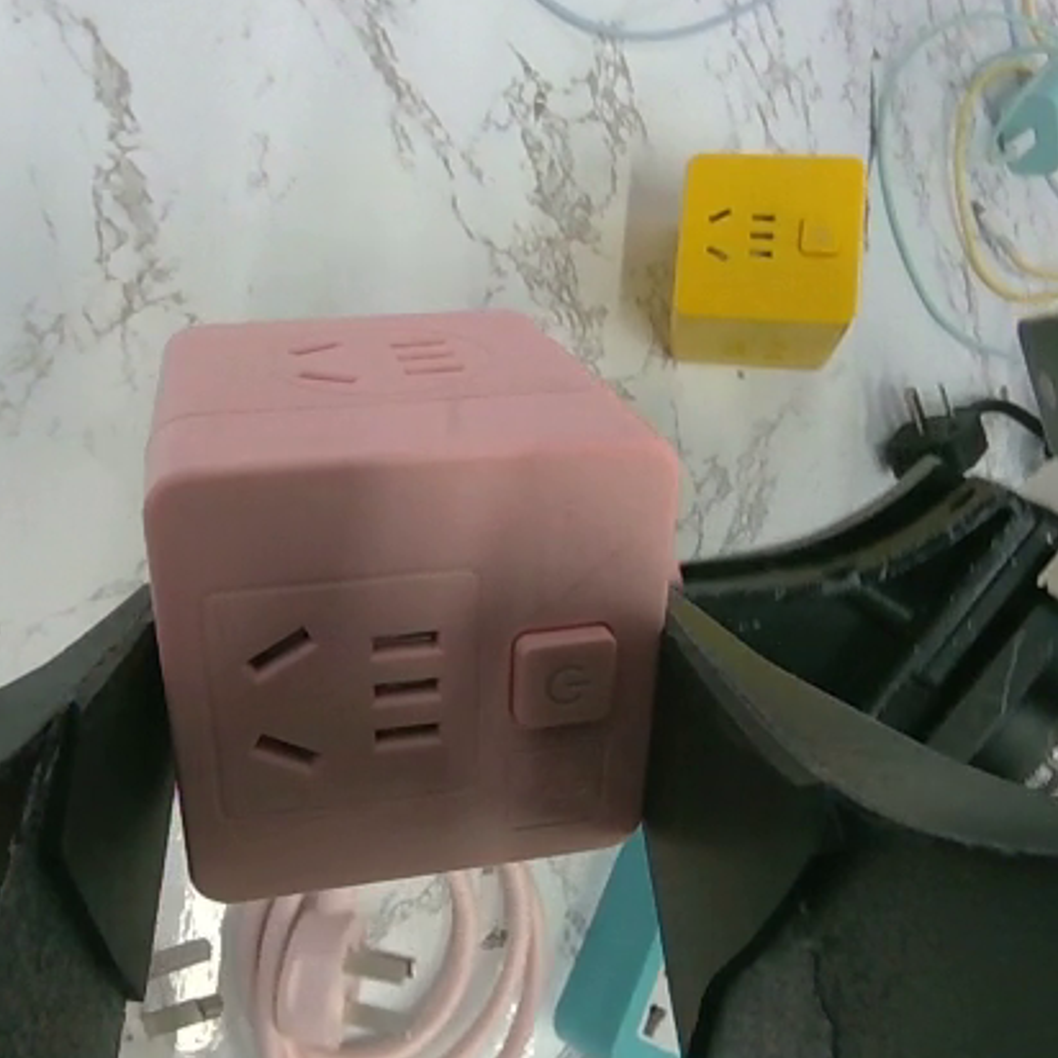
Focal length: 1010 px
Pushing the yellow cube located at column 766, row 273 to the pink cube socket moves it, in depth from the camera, closer
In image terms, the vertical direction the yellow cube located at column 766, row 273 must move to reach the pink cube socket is down.
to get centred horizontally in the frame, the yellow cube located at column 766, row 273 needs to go left.
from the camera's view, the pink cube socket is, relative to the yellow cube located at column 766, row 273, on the left.
